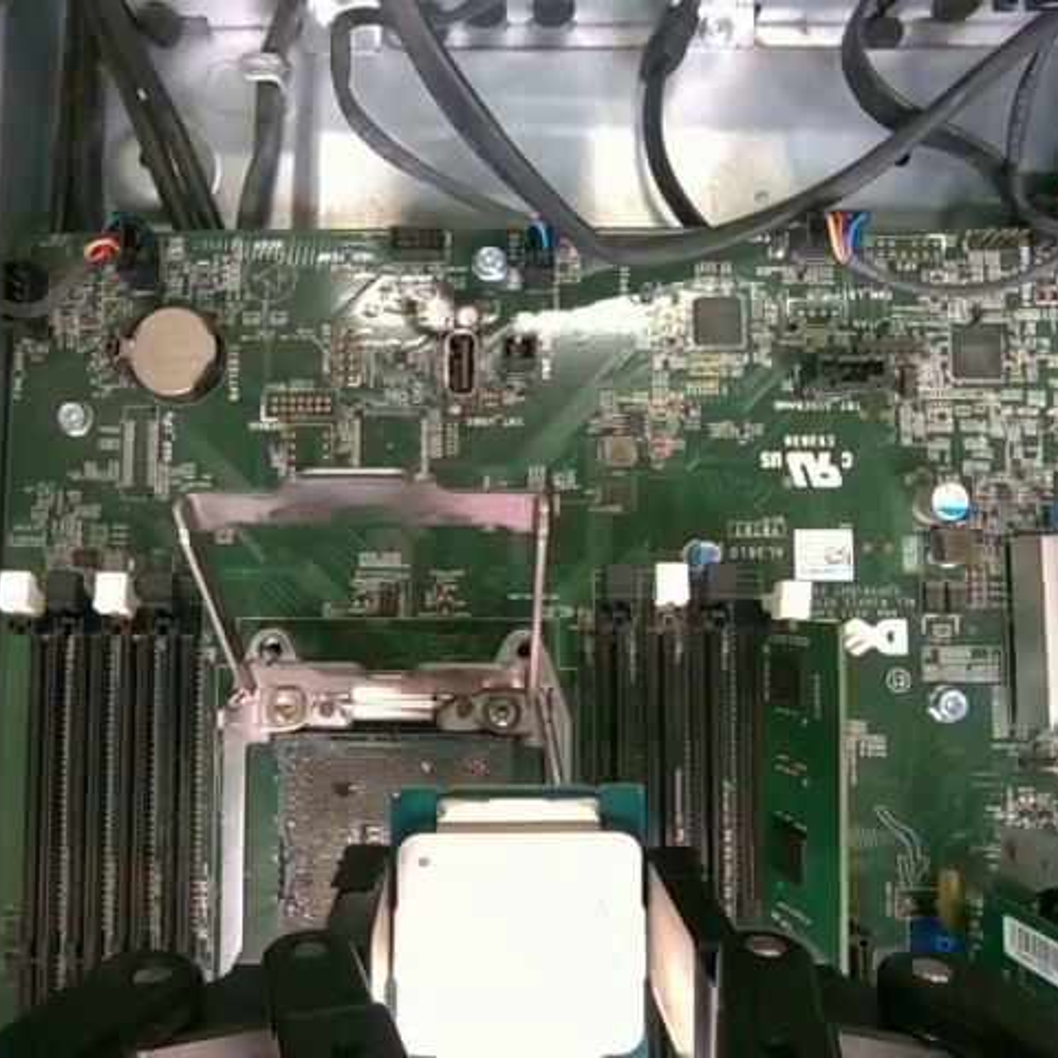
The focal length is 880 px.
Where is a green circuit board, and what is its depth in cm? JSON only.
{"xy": [772, 408], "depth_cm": 19.6}
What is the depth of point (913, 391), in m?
0.193
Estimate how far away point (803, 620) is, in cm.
17.1
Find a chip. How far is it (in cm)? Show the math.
Position in the image: (979, 342)
Edge pixels: (978, 325), (978, 380)
Apparent span = 380 - 325 = 55 px
True span: about 1.2 cm
Distance from the camera = focal length * true span / apparent span = 880 * 1.2 / 55 = 19.2 cm
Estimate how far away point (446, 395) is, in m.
0.197
